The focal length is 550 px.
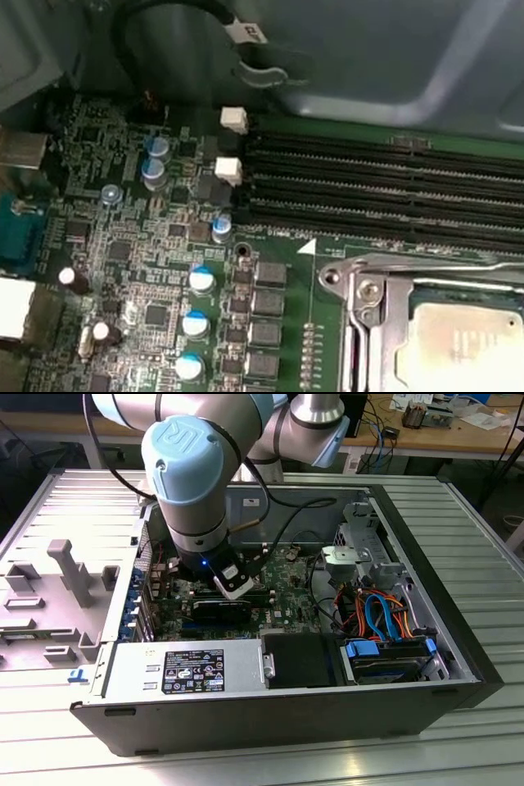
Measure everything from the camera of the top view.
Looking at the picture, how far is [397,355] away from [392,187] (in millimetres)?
63

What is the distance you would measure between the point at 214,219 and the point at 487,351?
0.102 m

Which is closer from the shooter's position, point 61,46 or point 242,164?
point 61,46

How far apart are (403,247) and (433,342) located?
3.6cm

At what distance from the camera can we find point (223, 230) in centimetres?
18.7

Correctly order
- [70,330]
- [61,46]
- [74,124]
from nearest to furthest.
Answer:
[61,46] → [70,330] → [74,124]

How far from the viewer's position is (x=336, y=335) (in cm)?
18.3

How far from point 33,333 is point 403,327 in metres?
0.116

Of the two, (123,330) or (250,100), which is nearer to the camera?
(123,330)

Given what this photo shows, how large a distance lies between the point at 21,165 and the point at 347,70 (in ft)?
0.373

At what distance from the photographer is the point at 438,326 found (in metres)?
0.178

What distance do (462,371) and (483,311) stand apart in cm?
2.2

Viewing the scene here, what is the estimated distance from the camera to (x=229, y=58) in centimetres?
19.1

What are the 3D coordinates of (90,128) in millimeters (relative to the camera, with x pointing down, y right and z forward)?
(-25, -65, 210)

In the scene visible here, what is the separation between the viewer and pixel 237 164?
187 millimetres

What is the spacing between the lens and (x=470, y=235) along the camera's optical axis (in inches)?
7.76

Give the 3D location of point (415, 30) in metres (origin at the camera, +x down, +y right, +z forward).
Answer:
(-0.052, 0.048, 0.172)

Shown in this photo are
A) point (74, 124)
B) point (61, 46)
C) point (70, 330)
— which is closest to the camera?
point (61, 46)

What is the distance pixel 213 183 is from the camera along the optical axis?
192mm

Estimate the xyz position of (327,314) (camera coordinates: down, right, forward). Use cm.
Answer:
(4.1, 2.2, 18.6)

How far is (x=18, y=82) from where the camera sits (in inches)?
5.97

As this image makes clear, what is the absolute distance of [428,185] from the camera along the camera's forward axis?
0.202 meters
